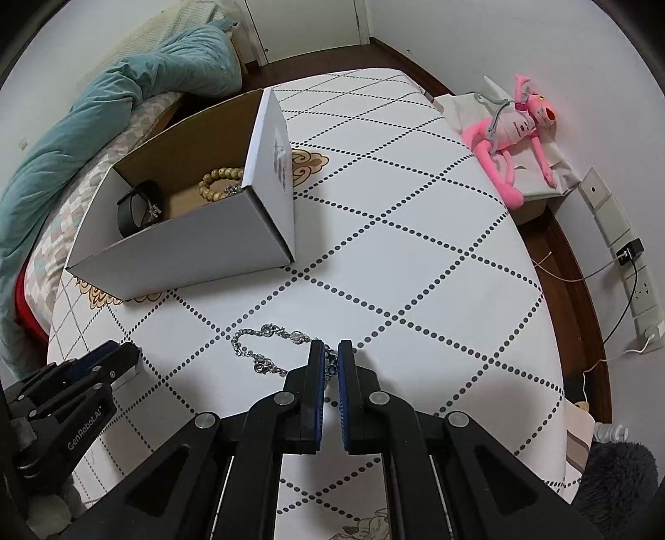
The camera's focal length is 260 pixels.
Tell me the distance from the camera to the point at (x=511, y=451). I need it in mm. Use a full sentence. Answer: Relative to the camera, the point at (x=511, y=451) sits at a depth of 93 mm.
For this image, determine the depth of the pink plush toy. I need it in mm. Use a full sentence. Answer: The photo places the pink plush toy at a depth of 432 mm.
What is the distance between the point at (x=291, y=133) and the point at (x=370, y=257), measured point to point? I need it in mm. Use a full sentence. Answer: distance from the point at (x=291, y=133) to the point at (x=370, y=257) is roughly 164 mm
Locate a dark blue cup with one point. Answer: I'd need a view that shows the dark blue cup, and this one doesn't.
